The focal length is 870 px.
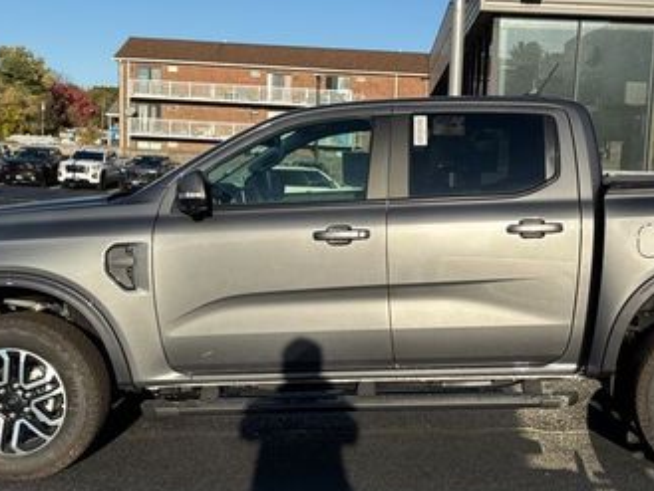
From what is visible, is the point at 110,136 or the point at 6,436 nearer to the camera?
the point at 6,436

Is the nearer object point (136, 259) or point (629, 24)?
point (136, 259)

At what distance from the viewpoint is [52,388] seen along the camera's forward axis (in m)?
4.62

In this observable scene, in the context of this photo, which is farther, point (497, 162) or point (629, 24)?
point (629, 24)

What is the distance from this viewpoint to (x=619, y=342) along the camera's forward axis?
14.4ft

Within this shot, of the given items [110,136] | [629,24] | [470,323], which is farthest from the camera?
[110,136]

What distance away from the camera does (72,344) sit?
180 inches

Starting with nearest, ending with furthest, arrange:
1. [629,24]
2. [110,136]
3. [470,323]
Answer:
[470,323] < [629,24] < [110,136]

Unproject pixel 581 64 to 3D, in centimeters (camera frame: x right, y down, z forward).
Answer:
(432, -307, 1442)

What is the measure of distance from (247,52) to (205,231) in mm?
64281

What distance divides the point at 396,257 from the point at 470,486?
1.25m

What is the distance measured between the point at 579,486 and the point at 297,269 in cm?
184

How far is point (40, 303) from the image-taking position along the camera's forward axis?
4754 mm

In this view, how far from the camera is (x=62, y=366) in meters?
4.55

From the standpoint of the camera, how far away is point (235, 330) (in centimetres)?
446

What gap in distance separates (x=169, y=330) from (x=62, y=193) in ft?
99.5

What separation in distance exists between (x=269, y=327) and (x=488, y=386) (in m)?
1.20

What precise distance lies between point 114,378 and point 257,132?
1514 millimetres

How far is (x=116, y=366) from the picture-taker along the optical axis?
15.0 feet

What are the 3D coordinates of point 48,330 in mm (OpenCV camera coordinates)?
(-1398, 434, 4574)

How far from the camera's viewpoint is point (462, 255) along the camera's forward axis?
14.3 feet

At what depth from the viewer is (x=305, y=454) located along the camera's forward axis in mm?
4968

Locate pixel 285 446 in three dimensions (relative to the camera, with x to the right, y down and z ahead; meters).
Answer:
(-0.24, 1.17, 5.11)
